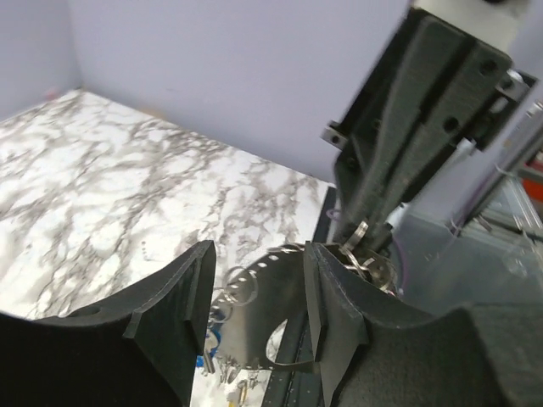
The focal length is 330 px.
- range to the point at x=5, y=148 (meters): 0.652
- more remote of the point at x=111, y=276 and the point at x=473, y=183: point at x=473, y=183
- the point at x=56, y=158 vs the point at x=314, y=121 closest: point at x=56, y=158
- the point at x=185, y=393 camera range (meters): 0.101
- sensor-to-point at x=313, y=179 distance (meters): 0.825
